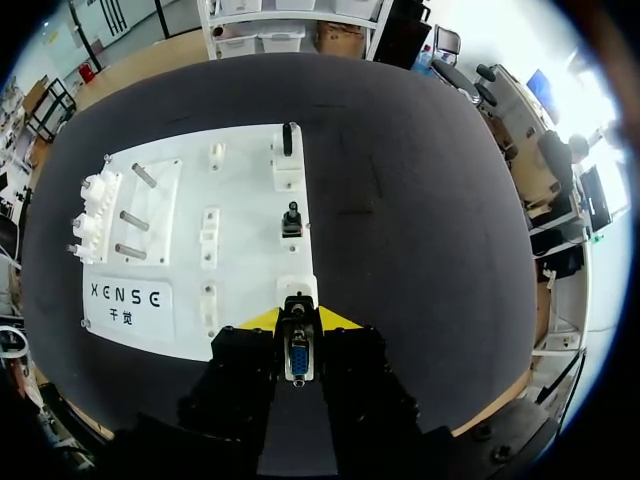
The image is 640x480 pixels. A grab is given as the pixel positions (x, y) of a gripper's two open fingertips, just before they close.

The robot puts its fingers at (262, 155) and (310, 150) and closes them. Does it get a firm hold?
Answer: Yes

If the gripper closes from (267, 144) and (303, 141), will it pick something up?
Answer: Yes

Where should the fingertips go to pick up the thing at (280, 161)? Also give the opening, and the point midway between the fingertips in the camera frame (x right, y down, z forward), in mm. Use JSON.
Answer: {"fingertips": [[269, 156], [304, 149]], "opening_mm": 35, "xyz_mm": [-20, -77, 191]}

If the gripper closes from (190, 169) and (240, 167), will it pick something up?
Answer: No

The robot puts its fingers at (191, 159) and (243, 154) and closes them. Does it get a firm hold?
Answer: Yes

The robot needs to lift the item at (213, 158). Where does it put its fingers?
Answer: [[203, 154], [232, 154]]

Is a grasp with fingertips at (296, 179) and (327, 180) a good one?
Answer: No

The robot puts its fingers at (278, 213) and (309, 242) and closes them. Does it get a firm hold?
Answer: Yes

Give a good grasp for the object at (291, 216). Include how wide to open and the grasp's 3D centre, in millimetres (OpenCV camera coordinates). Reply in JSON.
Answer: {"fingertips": [[270, 226], [313, 225]], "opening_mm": 38, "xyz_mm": [-15, -7, 188]}

